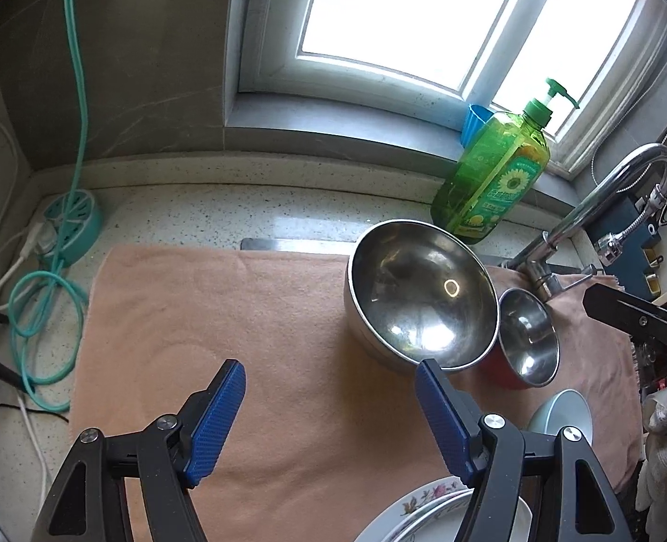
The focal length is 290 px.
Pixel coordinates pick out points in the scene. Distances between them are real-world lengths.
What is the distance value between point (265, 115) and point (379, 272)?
0.856 feet

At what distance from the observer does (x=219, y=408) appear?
0.272 ft

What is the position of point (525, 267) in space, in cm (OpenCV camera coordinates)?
(28.6, -0.9, 36.7)

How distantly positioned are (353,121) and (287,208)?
159 mm

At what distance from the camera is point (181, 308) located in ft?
0.787

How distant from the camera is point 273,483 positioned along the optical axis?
182 mm

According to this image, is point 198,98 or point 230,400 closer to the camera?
point 230,400

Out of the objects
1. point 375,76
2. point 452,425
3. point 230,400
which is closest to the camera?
point 452,425

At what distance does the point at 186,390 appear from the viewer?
204mm

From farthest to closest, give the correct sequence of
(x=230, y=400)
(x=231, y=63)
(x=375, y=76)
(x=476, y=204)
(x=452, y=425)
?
(x=375, y=76), (x=476, y=204), (x=231, y=63), (x=230, y=400), (x=452, y=425)

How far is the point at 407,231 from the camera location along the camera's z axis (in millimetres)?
267

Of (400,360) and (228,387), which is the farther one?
(400,360)

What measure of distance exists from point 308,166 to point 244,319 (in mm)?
224

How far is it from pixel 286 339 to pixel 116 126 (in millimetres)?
348

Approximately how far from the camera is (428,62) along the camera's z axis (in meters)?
0.383

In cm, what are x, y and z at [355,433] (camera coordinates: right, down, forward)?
(1.9, 13.6, 21.8)

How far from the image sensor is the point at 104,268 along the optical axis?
0.228 m

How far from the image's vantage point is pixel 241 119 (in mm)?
329

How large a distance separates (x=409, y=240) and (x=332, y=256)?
0.281ft

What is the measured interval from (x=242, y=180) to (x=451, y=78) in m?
0.401

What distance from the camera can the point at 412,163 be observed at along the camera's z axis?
0.395 m

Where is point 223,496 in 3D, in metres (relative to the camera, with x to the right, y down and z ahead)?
(-0.088, 0.177, 0.167)

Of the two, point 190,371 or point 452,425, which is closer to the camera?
point 452,425
